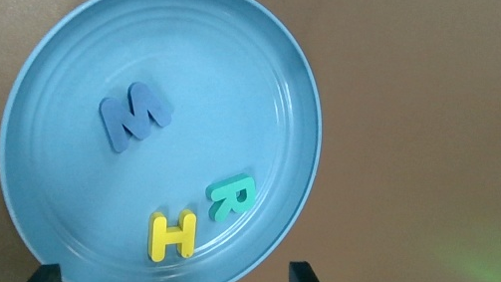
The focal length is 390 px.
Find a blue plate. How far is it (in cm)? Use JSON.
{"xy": [223, 66], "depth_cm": 25.0}
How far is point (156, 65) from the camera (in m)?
0.23
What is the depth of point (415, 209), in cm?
35.3
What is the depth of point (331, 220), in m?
0.32
